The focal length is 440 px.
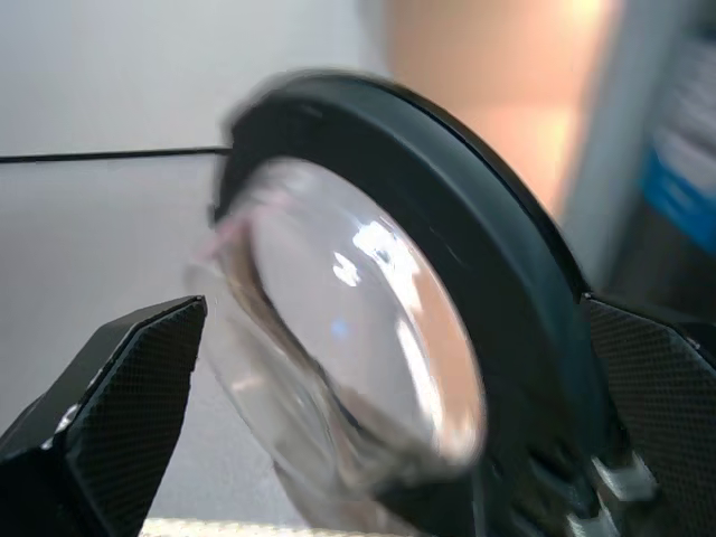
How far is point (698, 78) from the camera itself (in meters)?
0.181

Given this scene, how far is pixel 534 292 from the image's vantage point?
7.96 inches

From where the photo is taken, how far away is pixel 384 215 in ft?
0.822

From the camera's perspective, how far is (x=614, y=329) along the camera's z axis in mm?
94

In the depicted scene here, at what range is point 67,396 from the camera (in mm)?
66

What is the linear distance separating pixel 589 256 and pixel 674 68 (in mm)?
97

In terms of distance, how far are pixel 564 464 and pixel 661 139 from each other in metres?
0.167

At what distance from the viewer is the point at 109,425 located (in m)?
0.068

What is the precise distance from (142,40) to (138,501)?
178.7 cm

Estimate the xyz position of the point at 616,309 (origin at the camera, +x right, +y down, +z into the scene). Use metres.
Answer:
(0.056, 0.009, 0.093)

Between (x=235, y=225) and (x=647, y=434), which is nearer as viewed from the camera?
(x=647, y=434)

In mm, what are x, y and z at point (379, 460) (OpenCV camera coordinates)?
(16, 129, 292)

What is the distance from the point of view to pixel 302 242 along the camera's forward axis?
1.013 ft

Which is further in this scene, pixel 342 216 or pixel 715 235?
pixel 342 216

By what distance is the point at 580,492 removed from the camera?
0.750ft

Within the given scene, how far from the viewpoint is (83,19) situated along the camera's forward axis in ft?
4.769

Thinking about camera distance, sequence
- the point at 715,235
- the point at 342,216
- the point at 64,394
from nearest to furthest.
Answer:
1. the point at 64,394
2. the point at 715,235
3. the point at 342,216

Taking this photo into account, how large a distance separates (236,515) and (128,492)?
0.650m

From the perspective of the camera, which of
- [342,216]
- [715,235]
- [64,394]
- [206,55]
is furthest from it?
[206,55]

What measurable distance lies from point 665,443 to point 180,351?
9.7 centimetres

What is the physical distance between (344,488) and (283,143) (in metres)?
0.242

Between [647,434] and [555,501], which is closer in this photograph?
[647,434]

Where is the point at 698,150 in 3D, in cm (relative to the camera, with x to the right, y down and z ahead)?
(15.1, -5.1, 19.1)
